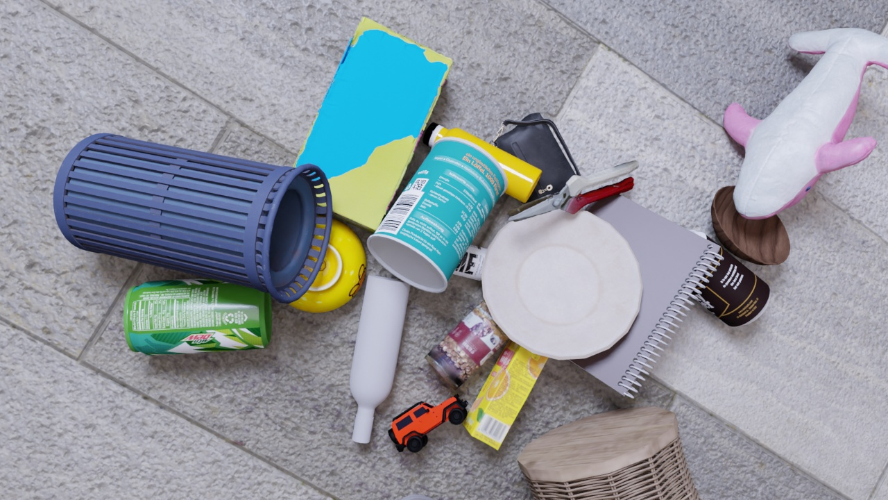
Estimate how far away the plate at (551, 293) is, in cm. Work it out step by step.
Edge pixels: (481, 284), (642, 284)
True size ≈ 19.2 cm
Size in pixels = 642 − 481 = 161 px
Focal length ≈ 640 px
Depth = focal length × true size / size in pixels = 640 × 19.2 / 161 = 76.3 cm
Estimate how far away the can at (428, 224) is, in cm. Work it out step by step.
Edge pixels: (480, 148), (398, 278)
True size ≈ 17.2 cm
Size in pixels = √((480 − 398)² + (278 − 148)²) = 154 px
Depth = focal length × true size / size in pixels = 640 × 17.2 / 154 = 71.5 cm
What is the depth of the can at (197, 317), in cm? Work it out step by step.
Edge pixels: (122, 318), (272, 313)
True size ≈ 16.7 cm
Size in pixels = √((272 − 122)² + (318 − 313)²) = 150 px
Depth = focal length × true size / size in pixels = 640 × 16.7 / 150 = 71.3 cm
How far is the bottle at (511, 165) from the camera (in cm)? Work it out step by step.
Edge pixels: (426, 131), (534, 187)
True size ≈ 14.6 cm
Size in pixels = √((534 − 426)² + (187 − 131)²) = 122 px
Depth = focal length × true size / size in pixels = 640 × 14.6 / 122 = 76.6 cm
